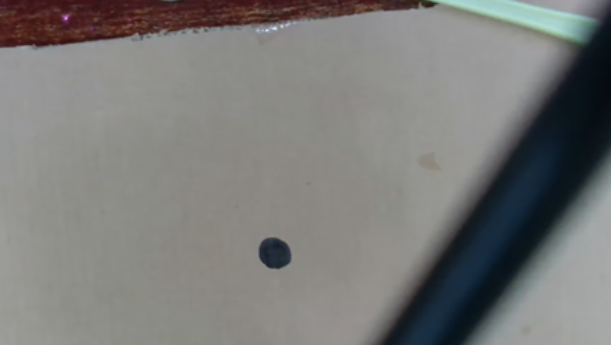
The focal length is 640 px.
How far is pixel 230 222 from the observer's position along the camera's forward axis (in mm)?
434

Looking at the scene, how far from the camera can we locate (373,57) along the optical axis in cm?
44.6

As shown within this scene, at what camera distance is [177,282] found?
1.411 ft

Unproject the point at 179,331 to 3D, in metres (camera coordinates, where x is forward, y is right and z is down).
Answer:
(0.429, -0.086, 0.109)

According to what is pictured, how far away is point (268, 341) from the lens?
43.2cm

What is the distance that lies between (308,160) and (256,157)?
0.118 feet

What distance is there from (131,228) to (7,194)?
0.087 m

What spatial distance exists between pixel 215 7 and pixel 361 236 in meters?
0.188

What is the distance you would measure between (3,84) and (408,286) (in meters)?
0.308

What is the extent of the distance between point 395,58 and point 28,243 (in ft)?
0.922

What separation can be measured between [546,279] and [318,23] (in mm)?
236

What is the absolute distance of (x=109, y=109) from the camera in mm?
433

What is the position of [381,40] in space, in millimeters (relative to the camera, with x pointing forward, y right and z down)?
(447, 52, -90)

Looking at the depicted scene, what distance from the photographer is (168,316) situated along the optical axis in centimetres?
42.9

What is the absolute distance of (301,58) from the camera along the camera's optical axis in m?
0.443

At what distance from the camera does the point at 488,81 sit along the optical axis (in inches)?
17.69

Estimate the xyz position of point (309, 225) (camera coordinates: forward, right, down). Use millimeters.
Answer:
(437, 3, 36)

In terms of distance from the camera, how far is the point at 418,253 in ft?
1.446
